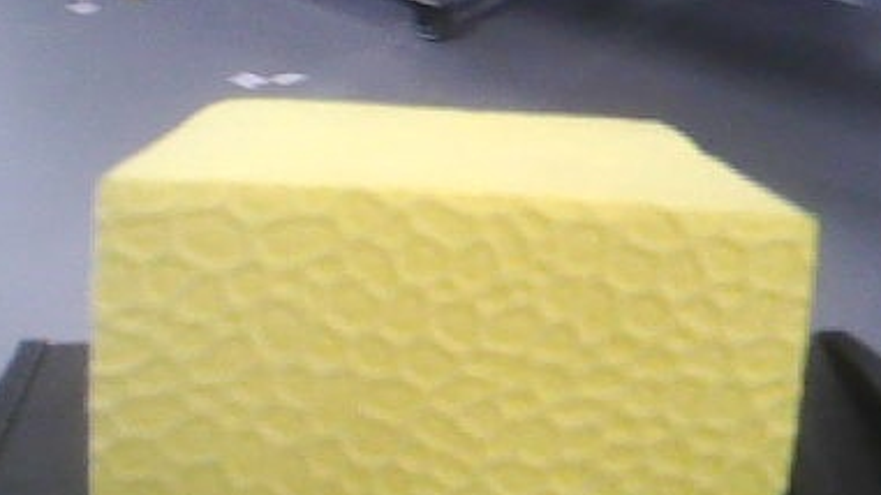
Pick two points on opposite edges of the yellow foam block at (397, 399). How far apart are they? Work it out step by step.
Actual span ≈ 5.5 cm
Endpoints: (91, 399), (796, 399)
Span in pixels = 796 - 91 = 705 px
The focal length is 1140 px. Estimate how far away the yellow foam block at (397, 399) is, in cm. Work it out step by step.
Distance from the camera = focal length · actual span / span in pixels = 1140 · 5.5 / 705 = 8.9 cm
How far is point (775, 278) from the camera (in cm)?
8.9
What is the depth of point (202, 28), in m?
2.624
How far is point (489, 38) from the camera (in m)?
2.497
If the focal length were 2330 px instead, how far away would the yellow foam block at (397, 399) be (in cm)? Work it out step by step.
Distance from the camera = focal length · actual span / span in pixels = 2330 · 5.5 / 705 = 18.2 cm
